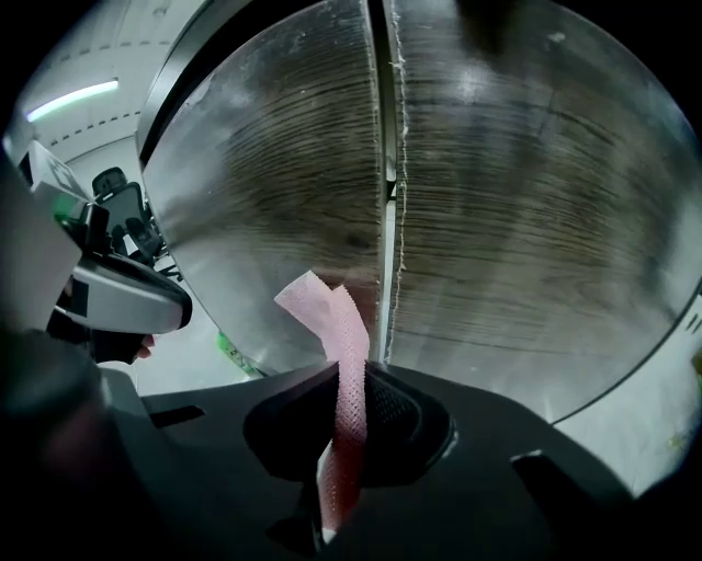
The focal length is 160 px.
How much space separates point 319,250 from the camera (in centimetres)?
9.7

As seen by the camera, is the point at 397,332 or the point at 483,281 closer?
the point at 483,281

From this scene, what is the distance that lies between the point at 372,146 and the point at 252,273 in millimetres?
135

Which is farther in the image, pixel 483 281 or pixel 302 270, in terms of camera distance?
pixel 302 270

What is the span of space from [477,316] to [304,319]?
0.413 feet

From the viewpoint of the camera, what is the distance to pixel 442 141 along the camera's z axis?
0.156 feet

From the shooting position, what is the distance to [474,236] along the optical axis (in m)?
0.063

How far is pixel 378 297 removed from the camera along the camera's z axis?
0.335 ft

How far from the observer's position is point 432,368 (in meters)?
0.137

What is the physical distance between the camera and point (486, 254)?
0.212ft

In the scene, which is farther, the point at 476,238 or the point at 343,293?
the point at 343,293

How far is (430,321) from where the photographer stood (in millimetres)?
99

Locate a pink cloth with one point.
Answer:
[340,330]

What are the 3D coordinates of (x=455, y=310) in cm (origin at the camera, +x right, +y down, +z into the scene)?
(6.1, 1.7, 8.7)

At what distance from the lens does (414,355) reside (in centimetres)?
12.6

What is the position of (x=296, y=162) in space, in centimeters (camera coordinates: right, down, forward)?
(-2.7, -5.9, 7.0)

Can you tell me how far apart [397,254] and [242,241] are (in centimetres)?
11.6

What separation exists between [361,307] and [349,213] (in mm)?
62
